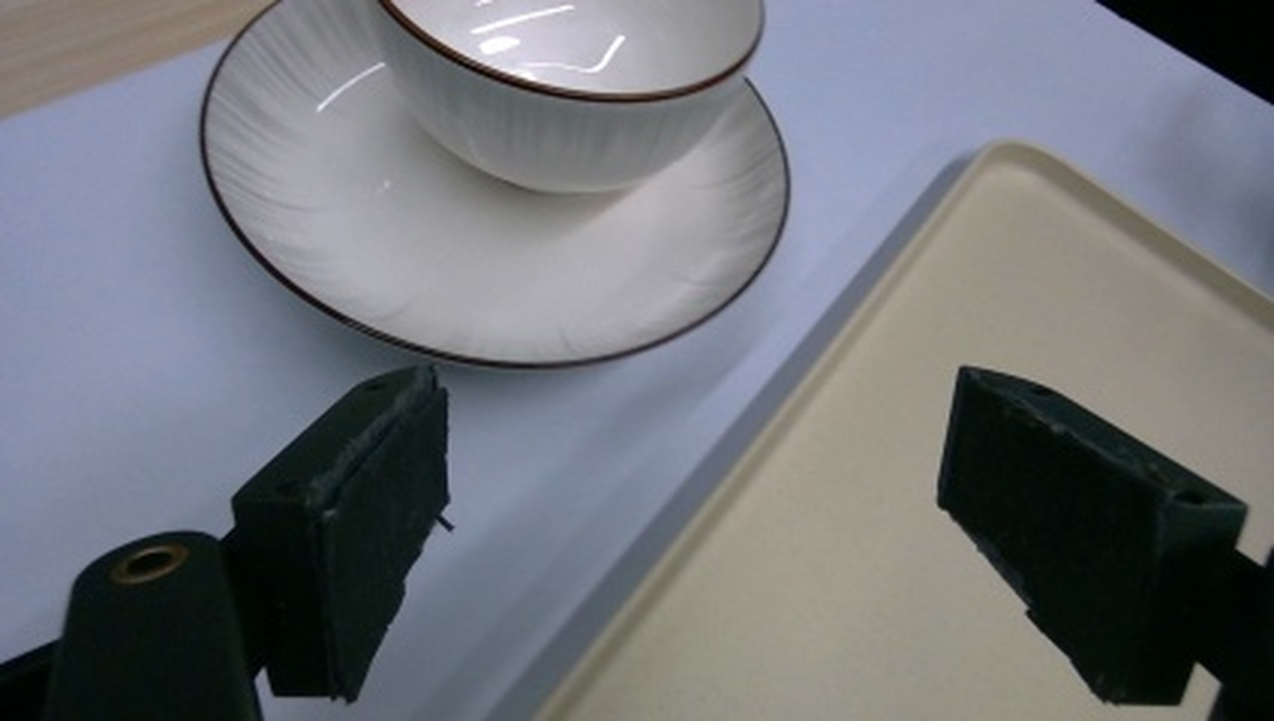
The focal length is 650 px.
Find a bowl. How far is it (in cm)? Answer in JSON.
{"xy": [569, 91], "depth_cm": 15.5}
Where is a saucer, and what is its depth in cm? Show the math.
Location: (494, 274)
Opposite edges: (203, 136), (767, 258)
Apparent span = sqrt((767 - 203)^2 + (258 - 136)^2) = 577 px
Actual span ≈ 16.6 cm
Distance = focal length * actual span / apparent span = 650 * 16.6 / 577 = 18.7 cm
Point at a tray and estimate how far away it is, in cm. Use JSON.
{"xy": [821, 608], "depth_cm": 18.1}
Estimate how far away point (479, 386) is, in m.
0.195
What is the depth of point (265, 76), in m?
0.205
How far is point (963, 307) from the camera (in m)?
0.252
